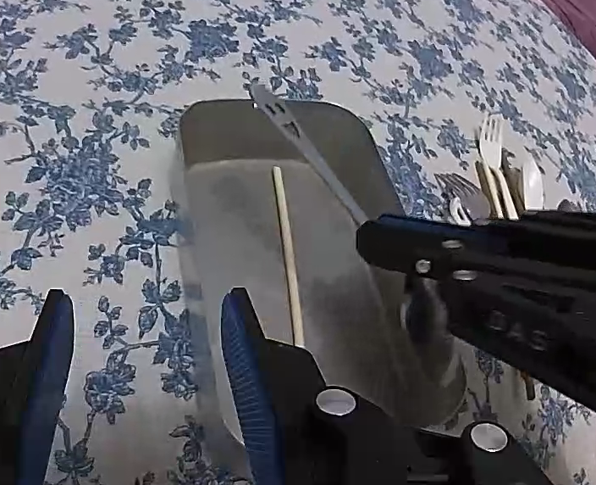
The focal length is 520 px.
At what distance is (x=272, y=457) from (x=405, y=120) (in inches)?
15.27

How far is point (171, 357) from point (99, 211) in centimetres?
10.4

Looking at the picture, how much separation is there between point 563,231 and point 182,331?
19.5 centimetres

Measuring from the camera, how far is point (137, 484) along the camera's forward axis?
0.729 ft

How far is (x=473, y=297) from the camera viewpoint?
144mm

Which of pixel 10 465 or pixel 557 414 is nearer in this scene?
pixel 10 465

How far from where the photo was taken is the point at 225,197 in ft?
1.089

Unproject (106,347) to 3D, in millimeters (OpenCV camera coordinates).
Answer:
(-97, 57, 255)

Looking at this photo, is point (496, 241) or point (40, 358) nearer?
point (40, 358)

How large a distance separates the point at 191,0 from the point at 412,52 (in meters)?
0.234

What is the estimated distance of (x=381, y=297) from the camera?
0.323m

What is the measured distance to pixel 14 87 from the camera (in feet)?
1.123

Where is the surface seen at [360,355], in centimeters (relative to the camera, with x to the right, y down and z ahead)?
(3.8, 6.5, 29.6)

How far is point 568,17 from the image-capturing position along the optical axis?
38.41 inches

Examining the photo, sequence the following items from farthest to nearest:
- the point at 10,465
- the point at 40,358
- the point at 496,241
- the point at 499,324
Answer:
the point at 496,241 → the point at 499,324 → the point at 40,358 → the point at 10,465

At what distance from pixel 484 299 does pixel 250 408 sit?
7.4 centimetres

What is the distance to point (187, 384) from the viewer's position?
25.9cm

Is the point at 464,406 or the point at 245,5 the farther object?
the point at 245,5

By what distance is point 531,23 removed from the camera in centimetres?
67.3

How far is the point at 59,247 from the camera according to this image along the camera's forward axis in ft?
0.916

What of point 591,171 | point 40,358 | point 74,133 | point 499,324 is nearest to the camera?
point 40,358

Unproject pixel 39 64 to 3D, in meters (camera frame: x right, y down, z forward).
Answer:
(-0.205, -0.144, 0.364)

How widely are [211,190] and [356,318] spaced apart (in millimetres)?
123
